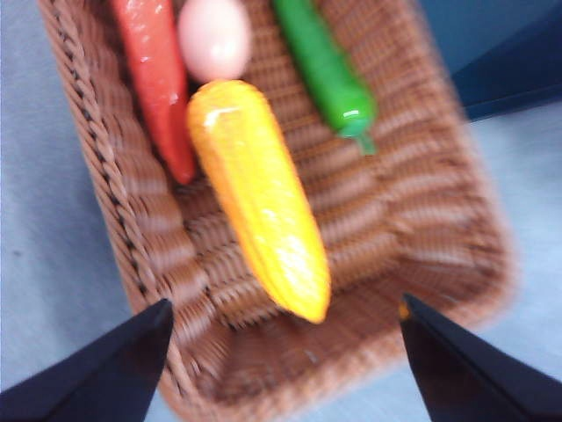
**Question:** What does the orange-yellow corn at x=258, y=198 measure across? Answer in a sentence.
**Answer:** To fit around the orange-yellow corn at x=258, y=198, the fingers should spread 0.045m.

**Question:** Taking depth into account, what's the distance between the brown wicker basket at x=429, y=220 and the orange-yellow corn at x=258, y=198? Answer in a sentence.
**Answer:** Going straight from the brown wicker basket at x=429, y=220 to the orange-yellow corn at x=258, y=198 covers 0.112m.

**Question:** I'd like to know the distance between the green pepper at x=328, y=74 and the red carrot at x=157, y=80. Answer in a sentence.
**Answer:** Measured in 3D, the distance from the green pepper at x=328, y=74 to the red carrot at x=157, y=80 is 0.102m.

